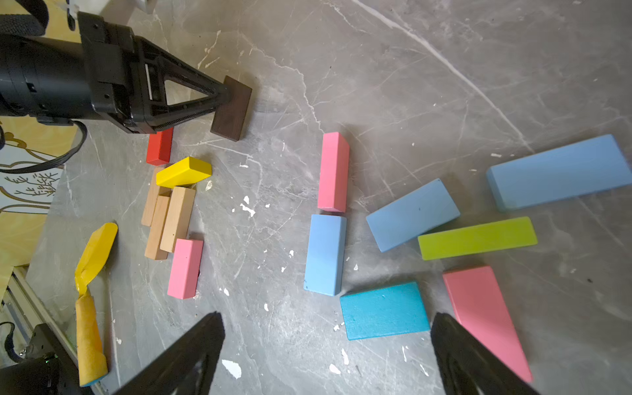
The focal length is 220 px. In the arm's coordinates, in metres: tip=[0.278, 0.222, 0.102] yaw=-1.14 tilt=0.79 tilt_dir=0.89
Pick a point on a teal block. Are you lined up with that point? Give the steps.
Teal block: at (384, 311)
Going straight down, the gripper lands at: (367, 295)
Gap right in the picture ≈ 0.012 m
Gap up in the picture ≈ -0.009 m
Picture right, in the arm's axes = (cos(yaw), sin(yaw)) = (cos(-1.14), sin(-1.14)) = (0.418, -0.909)
Picture up, in the arm's axes = (-sin(yaw), cos(yaw)) = (0.909, 0.418)
Move = gap right · picture right + gap up · picture up = 0.012 · (0.418, -0.909) + (-0.009) · (0.909, 0.418) = (-0.003, -0.015) m
New position = tip + move = (0.278, 0.222) + (-0.003, -0.015) = (0.275, 0.207) m
Distance to move = √((-0.003)² + (-0.015)²) = 0.015 m
Lined up (within 0.02 m)? 0.015 < 0.02, so yes
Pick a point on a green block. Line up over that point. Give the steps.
Green block: at (477, 238)
Going straight down, the gripper lands at: (367, 295)
Gap right in the picture ≈ 0.070 m
Gap up in the picture ≈ 0.038 m
Picture right, in the arm's axes = (cos(yaw), sin(yaw)) = (cos(-1.14), sin(-1.14)) = (0.418, -0.909)
Picture up, in the arm's axes = (-sin(yaw), cos(yaw)) = (0.909, 0.418)
Move = gap right · picture right + gap up · picture up = 0.070 · (0.418, -0.909) + 0.038 · (0.909, 0.418) = (0.064, -0.048) m
New position = tip + move = (0.278, 0.222) + (0.064, -0.048) = (0.342, 0.174) m
Distance to move = √(0.064² + (-0.048)²) = 0.080 m
Lined up before the move (within 0.02 m)? 0.080 ≥ 0.02, so no
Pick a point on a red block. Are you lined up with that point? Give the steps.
Red block: at (159, 146)
Going straight down, the gripper lands at: (367, 295)
Gap right in the picture ≈ -0.288 m
Gap up in the picture ≈ 0.163 m
Picture right, in the arm's axes = (cos(yaw), sin(yaw)) = (cos(-1.14), sin(-1.14)) = (0.418, -0.909)
Picture up, in the arm's axes = (-sin(yaw), cos(yaw)) = (0.909, 0.418)
Move = gap right · picture right + gap up · picture up = -0.288 · (0.418, -0.909) + 0.163 · (0.909, 0.418) = (0.028, 0.330) m
New position = tip + move = (0.278, 0.222) + (0.028, 0.330) = (0.306, 0.552) m
Distance to move = √(0.028² + 0.330²) = 0.331 m
Lined up (within 0.02 m)? 0.331 ≥ 0.02, so no
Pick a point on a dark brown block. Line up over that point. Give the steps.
Dark brown block: at (232, 109)
Going straight down, the gripper lands at: (367, 295)
Gap right in the picture ≈ -0.150 m
Gap up in the picture ≈ 0.180 m
Picture right, in the arm's axes = (cos(yaw), sin(yaw)) = (cos(-1.14), sin(-1.14)) = (0.418, -0.909)
Picture up, in the arm's axes = (-sin(yaw), cos(yaw)) = (0.909, 0.418)
Move = gap right · picture right + gap up · picture up = -0.150 · (0.418, -0.909) + 0.180 · (0.909, 0.418) = (0.101, 0.212) m
New position = tip + move = (0.278, 0.222) + (0.101, 0.212) = (0.379, 0.434) m
Distance to move = √(0.101² + 0.212²) = 0.235 m
Lined up before the move (within 0.02 m)? 0.235 ≥ 0.02, so no
